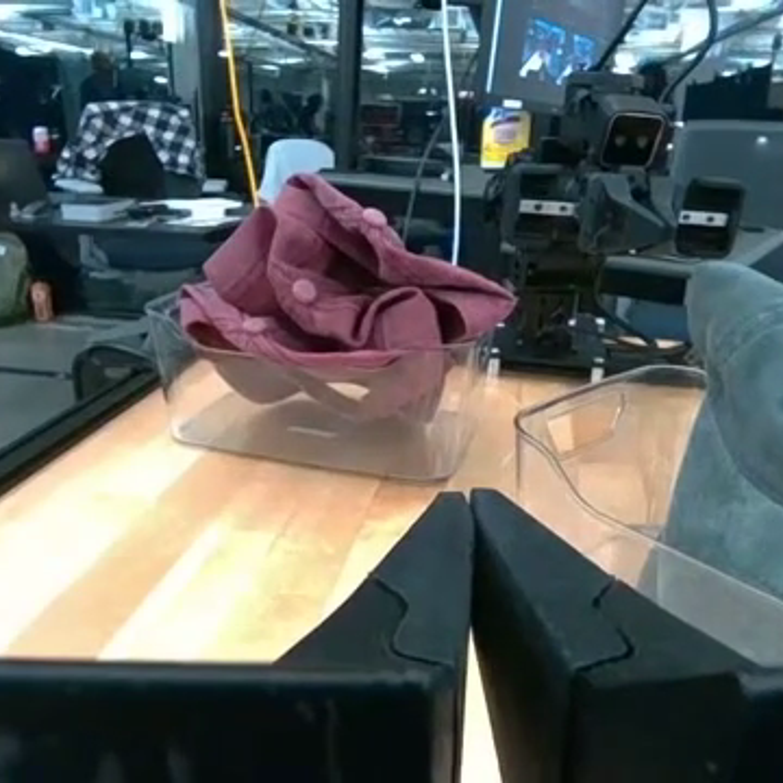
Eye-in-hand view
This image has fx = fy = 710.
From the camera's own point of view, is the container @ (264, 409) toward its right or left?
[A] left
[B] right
A
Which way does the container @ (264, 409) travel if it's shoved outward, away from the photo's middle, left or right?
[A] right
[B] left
B
